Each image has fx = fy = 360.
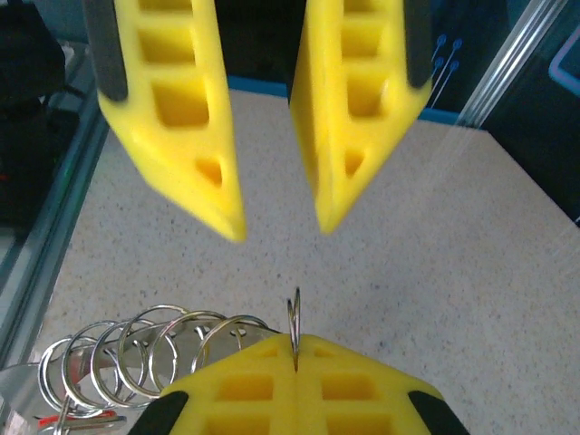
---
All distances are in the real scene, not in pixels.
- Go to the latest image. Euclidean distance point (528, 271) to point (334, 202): 19.0 inches
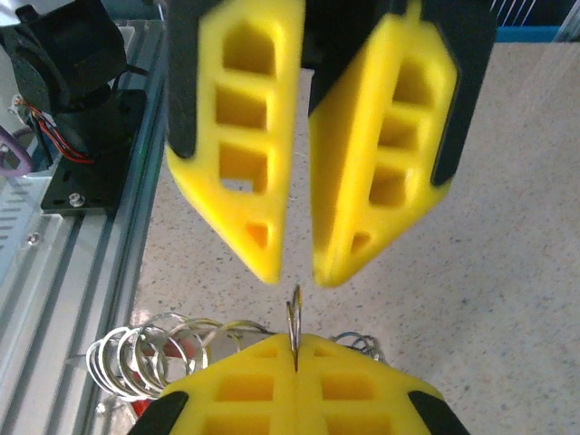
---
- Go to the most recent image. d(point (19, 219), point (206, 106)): 14.3 inches
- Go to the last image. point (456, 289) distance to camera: 12.2 inches
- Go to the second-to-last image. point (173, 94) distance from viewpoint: 3.0 inches
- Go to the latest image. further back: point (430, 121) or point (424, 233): point (424, 233)
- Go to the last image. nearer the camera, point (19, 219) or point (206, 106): point (206, 106)
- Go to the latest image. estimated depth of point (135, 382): 9.0 inches
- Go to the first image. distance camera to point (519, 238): 19.7 inches
